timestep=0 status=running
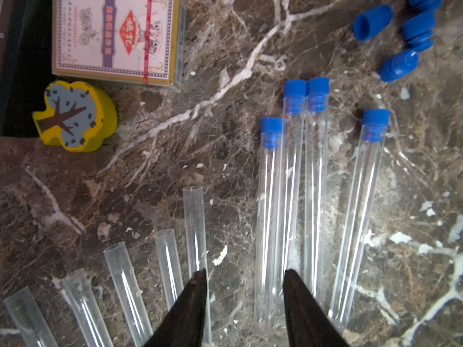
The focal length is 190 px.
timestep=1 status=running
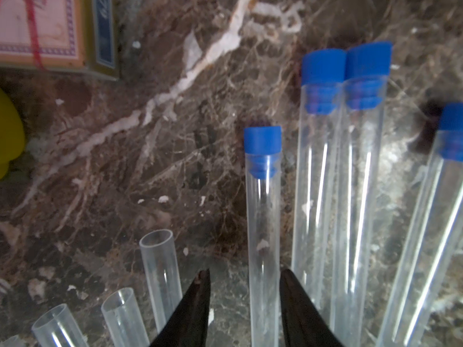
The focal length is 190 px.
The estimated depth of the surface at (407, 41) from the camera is 7.3 cm.
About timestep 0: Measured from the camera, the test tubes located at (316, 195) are 15.0 cm away.
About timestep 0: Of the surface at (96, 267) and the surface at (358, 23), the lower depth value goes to the surface at (358, 23).
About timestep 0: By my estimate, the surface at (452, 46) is 12.7 cm from the camera.
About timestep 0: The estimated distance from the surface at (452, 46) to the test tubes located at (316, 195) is 13.7 cm.
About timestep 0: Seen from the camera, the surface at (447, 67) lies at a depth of 12.8 cm.
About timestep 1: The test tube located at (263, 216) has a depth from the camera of 9.7 cm.
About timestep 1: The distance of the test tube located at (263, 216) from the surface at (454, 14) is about 10.8 cm.
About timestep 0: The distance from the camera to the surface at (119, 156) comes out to 16.6 cm.
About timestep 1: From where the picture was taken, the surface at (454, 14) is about 6.9 cm away.
